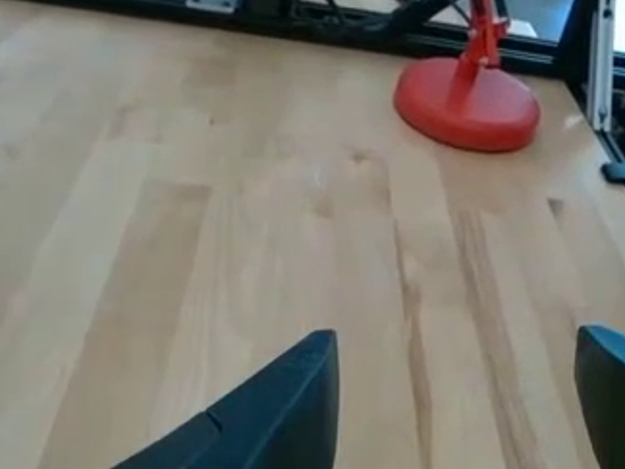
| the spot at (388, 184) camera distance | 517 mm |
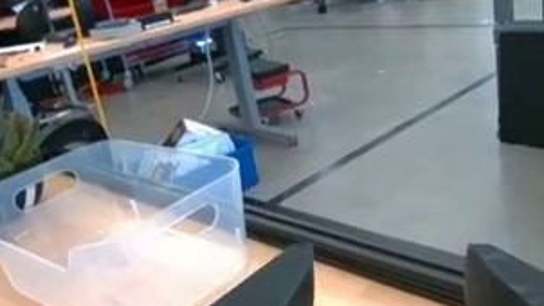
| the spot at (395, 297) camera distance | 370 mm |
